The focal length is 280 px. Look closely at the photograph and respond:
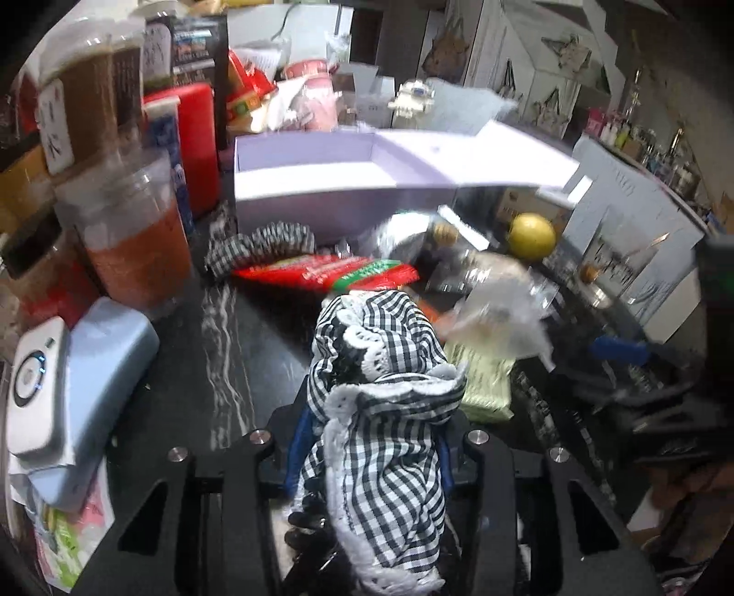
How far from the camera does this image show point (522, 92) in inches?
58.16

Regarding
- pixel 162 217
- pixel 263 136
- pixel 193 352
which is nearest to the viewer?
pixel 162 217

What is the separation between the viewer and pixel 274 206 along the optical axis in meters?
0.21

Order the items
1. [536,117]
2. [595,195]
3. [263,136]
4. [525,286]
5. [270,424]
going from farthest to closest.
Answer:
[536,117], [595,195], [263,136], [525,286], [270,424]

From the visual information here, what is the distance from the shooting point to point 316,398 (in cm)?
9.2

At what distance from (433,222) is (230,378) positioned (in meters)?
0.19

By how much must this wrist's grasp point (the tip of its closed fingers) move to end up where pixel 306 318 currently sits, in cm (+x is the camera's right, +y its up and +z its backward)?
(-4.2, 2.9, -6.7)

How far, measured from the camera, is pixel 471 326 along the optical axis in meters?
0.19

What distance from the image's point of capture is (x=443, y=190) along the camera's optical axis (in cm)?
26.3

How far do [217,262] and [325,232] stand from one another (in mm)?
100

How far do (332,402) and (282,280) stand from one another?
0.12m

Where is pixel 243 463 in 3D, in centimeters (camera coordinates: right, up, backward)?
(-3.3, -4.2, -6.3)

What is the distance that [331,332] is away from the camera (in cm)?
10.2

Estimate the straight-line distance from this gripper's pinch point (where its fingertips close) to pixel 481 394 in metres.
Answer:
0.08

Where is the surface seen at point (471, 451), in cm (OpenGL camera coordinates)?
(3.1, -4.2, -7.1)

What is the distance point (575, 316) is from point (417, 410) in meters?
0.27

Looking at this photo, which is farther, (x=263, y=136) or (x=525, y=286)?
(x=263, y=136)

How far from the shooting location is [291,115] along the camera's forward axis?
1.177 feet

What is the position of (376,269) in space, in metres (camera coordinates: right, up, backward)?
(0.007, 0.028, -0.192)

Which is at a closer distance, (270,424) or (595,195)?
(270,424)

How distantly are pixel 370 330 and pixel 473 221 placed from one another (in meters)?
0.31

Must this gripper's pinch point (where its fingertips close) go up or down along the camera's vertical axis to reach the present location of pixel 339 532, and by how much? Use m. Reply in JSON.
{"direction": "down", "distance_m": 0.027}

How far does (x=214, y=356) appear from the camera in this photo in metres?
0.17

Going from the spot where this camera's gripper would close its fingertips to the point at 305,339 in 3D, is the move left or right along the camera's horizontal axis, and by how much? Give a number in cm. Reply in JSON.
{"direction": "left", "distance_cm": 4.0}

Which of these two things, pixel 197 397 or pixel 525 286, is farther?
pixel 525 286

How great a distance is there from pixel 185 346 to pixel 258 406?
72 millimetres

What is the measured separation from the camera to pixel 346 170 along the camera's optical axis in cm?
38.8
